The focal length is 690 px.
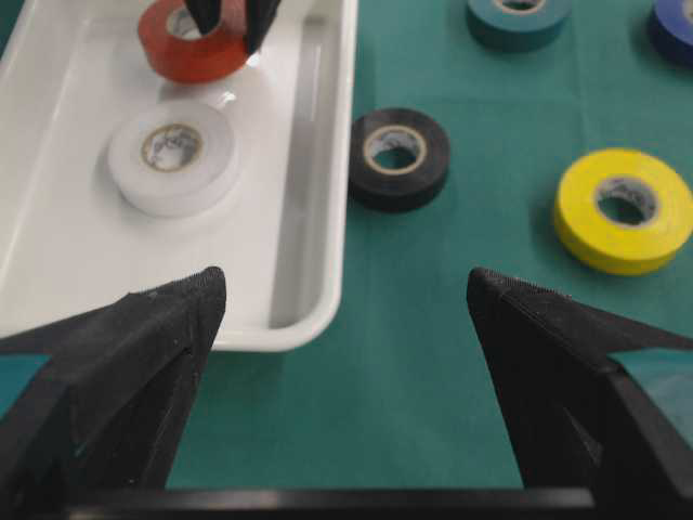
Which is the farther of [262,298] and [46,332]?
[262,298]

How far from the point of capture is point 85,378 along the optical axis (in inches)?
3.65

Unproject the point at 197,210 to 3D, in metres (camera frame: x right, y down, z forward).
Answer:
(-0.084, -0.027, 0.415)

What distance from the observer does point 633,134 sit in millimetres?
431

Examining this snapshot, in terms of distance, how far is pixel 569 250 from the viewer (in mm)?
393

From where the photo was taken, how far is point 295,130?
44.7 centimetres

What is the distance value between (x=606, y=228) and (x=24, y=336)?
0.34 m

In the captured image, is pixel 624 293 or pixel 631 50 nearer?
pixel 624 293

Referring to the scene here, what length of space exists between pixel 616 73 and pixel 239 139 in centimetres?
25.3

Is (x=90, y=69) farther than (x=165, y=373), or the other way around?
(x=90, y=69)

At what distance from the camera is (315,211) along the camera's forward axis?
1.313ft

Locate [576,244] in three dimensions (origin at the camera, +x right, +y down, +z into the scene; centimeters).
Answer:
(13.3, -0.6, 38.2)

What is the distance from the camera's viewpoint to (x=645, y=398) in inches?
3.56

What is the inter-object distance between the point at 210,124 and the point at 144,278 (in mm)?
103

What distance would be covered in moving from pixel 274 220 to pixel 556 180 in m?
0.17

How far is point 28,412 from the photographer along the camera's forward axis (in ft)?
0.29

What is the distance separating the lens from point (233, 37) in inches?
17.21

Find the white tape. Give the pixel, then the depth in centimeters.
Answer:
(173, 157), 43.0 centimeters
